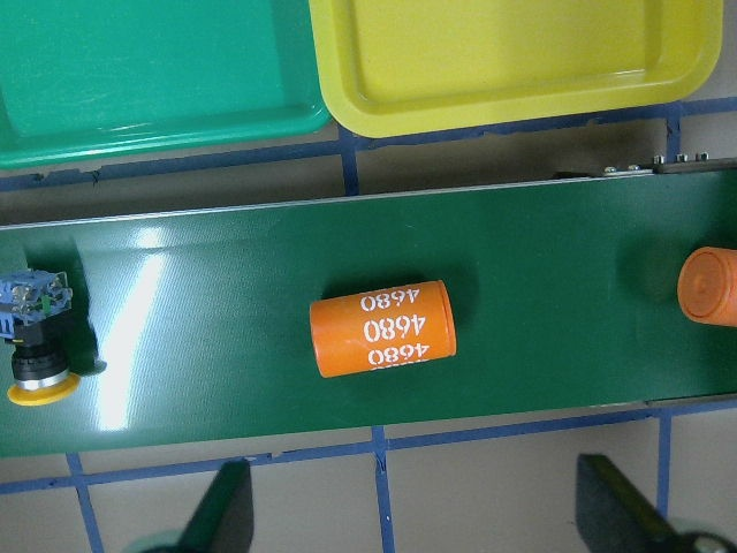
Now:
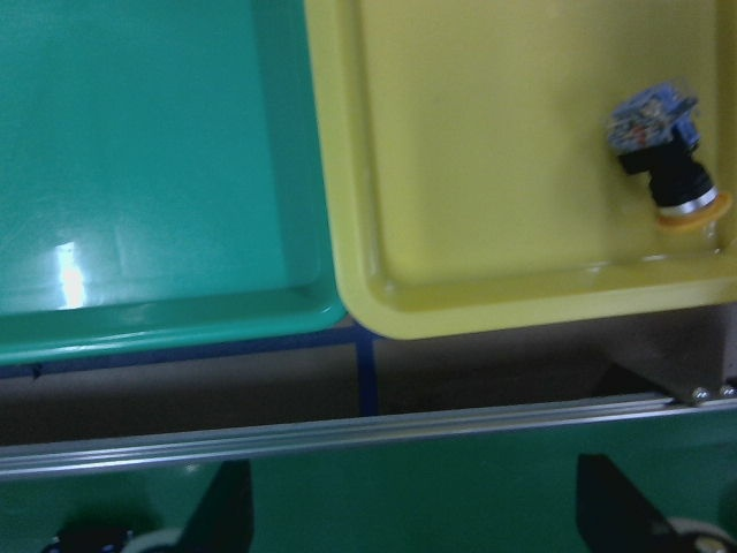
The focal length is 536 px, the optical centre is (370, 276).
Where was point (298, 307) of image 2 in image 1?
[292, 115]
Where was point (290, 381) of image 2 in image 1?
[290, 186]
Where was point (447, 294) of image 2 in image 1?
[412, 105]
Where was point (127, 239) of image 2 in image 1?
[158, 66]
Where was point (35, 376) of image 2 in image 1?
[94, 180]
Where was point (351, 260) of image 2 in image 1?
[331, 71]
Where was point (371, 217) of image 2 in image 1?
[349, 42]
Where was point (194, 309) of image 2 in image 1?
[212, 120]
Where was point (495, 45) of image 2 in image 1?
out of view
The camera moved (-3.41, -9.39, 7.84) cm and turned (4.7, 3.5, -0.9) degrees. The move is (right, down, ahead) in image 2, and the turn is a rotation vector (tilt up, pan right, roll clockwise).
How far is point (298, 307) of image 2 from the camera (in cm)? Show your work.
Match in image 1: (292, 115)
Lens distortion: small
With the camera's turn undone = (292, 115) rotated by (-4.7, -3.5, 0.9) degrees = (262, 159)
Parallax in y = 159 − 307 = -148 px
Pixels from centre = 159 − 276 = -117 px
Depth = (focal length × move down − pixels from centre × move ahead) / parallax = (536 × (-9.39) − (-117) × 7.84) / (-148) = (-5033.04 − (-917.28)) / (-148) = -4115.76 / (-148) = 27.8 cm
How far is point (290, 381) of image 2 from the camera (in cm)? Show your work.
Match in image 1: (290, 186)
Lens distortion: small
With the camera's turn undone = (290, 186) rotated by (-4.7, -3.5, 0.9) degrees = (258, 228)
Parallax in y = 228 − 381 = -153 px
Pixels from centre = 228 − 276 = -48 px
Depth = (focal length × move down − pixels from centre × move ahead) / parallax = (536 × (-9.39) − (-48) × 7.84) / (-153) = (-5033.04 − (-376.32)) / (-153) = -4656.72 / (-153) = 30.4 cm
